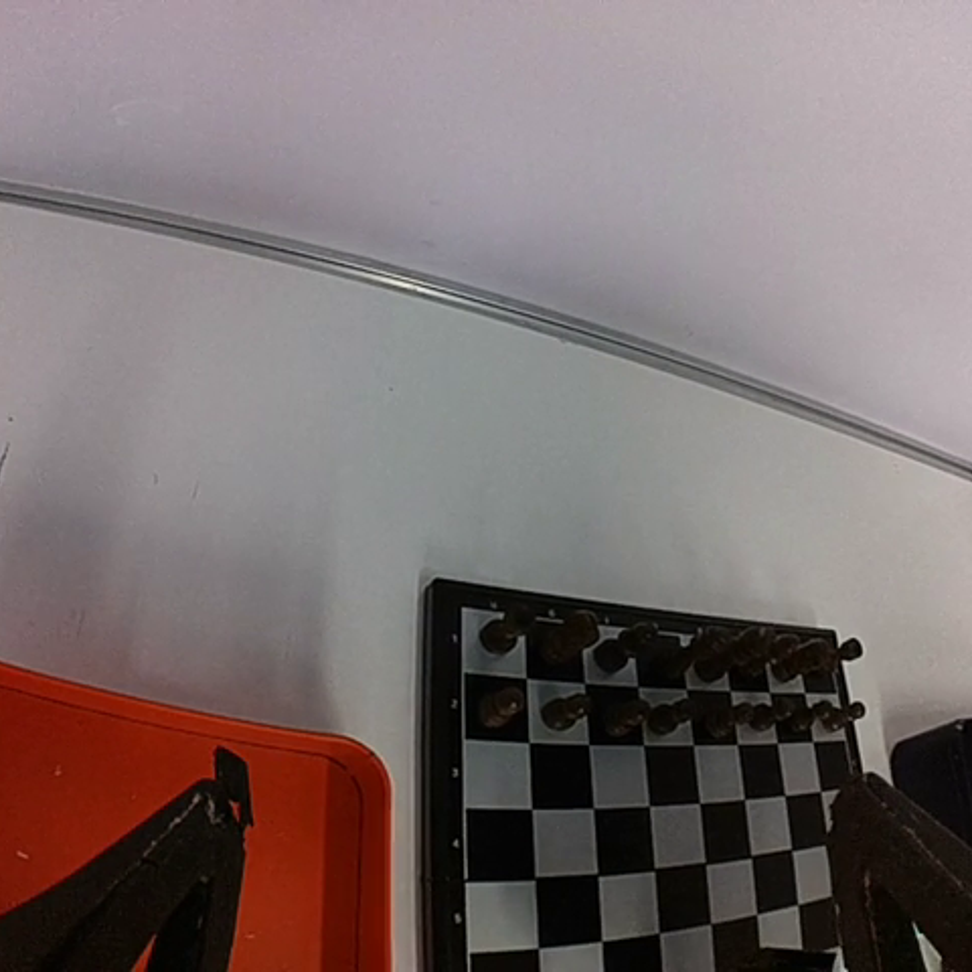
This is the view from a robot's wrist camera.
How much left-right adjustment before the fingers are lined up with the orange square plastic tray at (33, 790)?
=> Left 0.202 m
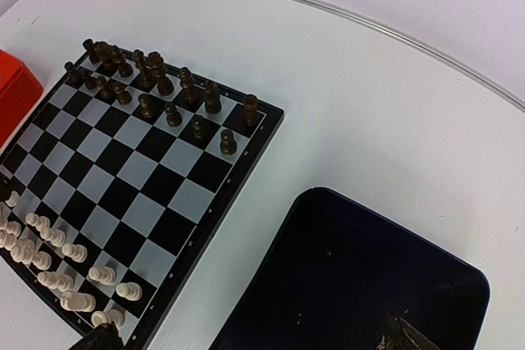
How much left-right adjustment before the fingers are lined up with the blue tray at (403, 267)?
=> Right 0.142 m
